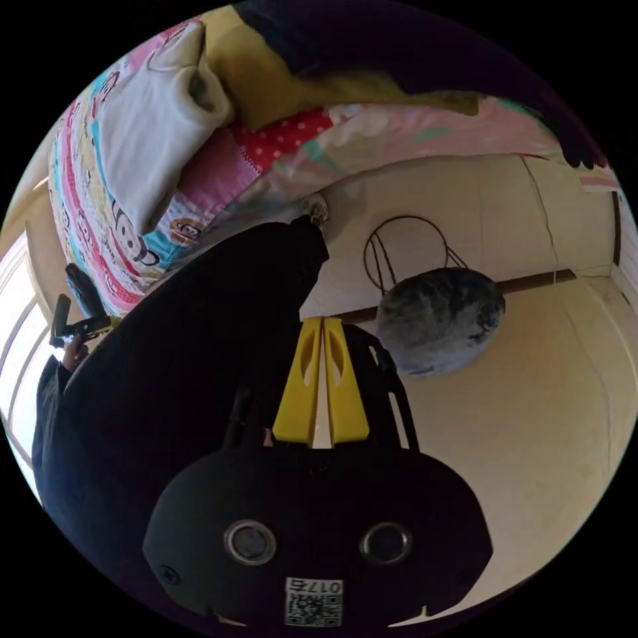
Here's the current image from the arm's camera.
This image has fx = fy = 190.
### What's the distance from my viewpoint to the surface at (x=347, y=425)? Reply in plain English.
The depth at the surface at (x=347, y=425) is 6.1 cm.

### Could you estimate how far the surface at (x=334, y=462) is from the camera? Reply in plain English.
Relative to the camera, the surface at (x=334, y=462) sits at a depth of 4.5 cm.

### From this vantage point, how far off is the surface at (x=298, y=416)? Reply in plain English.
The surface at (x=298, y=416) sits 6.4 cm from the camera.

### Is the surface at (x=300, y=389) nearer to the camera than the surface at (x=219, y=466), or the other way round? Reply in plain English.
Between the surface at (x=219, y=466) and the surface at (x=300, y=389), the lens is nearest to the surface at (x=219, y=466).

